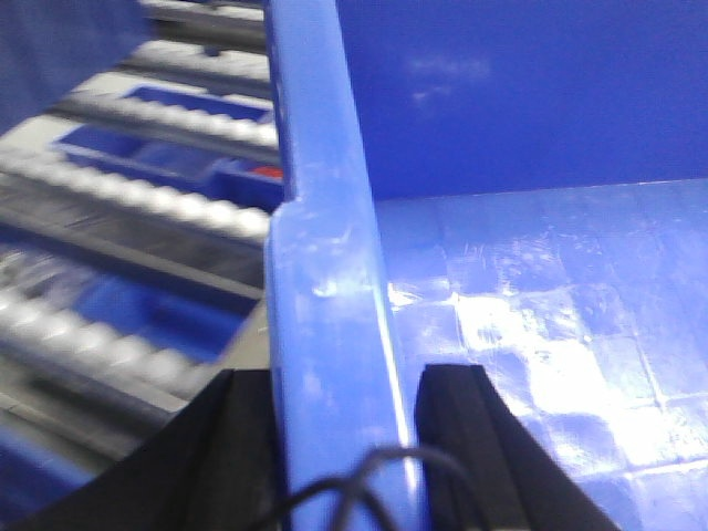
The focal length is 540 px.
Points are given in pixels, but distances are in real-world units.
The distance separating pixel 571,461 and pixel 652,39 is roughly 7.9 inches.
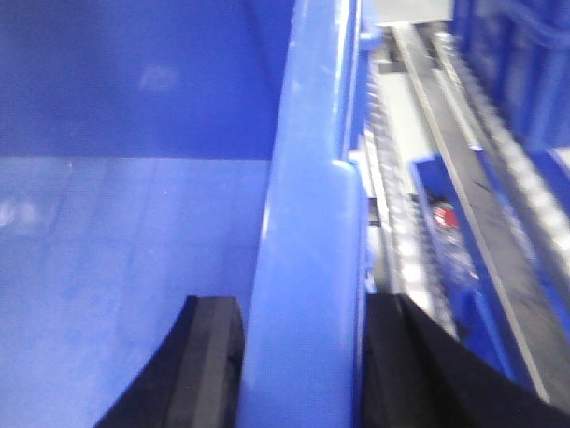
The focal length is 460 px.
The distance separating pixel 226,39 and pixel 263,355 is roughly 7.7 inches.
